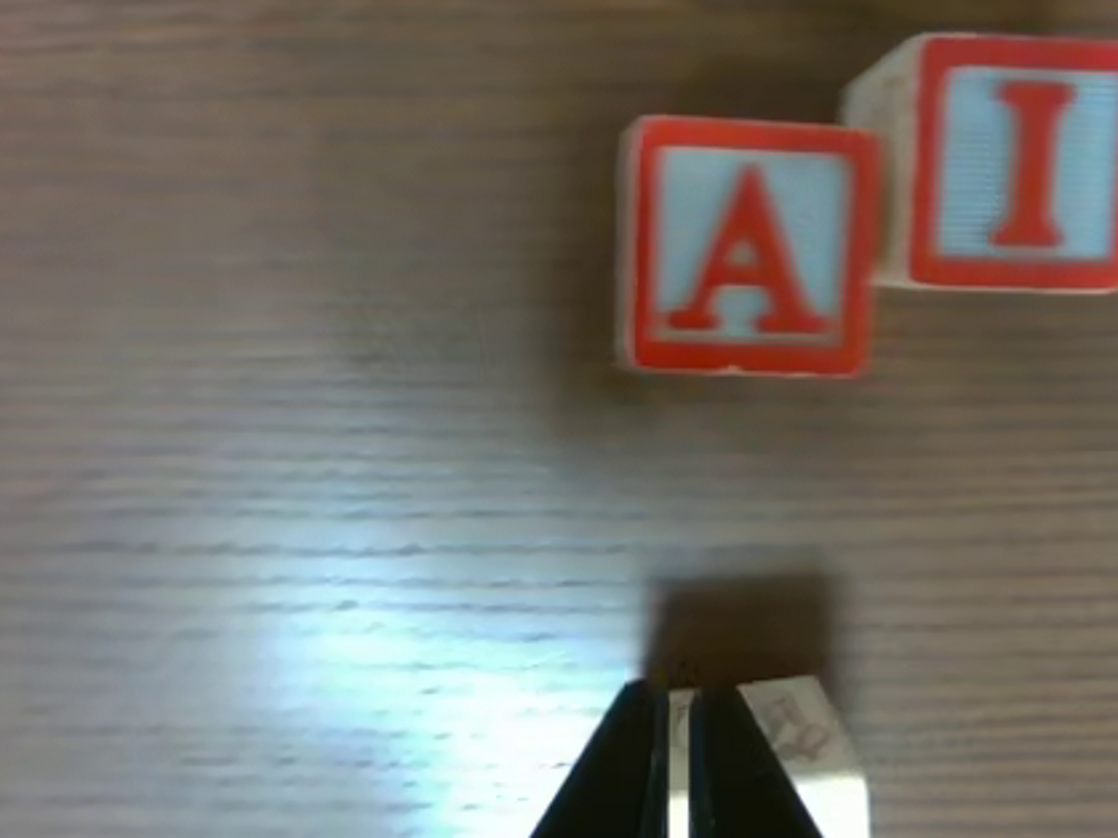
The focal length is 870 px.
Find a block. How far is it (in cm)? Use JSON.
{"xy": [1007, 118], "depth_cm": 10.2}
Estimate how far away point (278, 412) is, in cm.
13.2
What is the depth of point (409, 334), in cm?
13.1
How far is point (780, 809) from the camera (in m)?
0.07
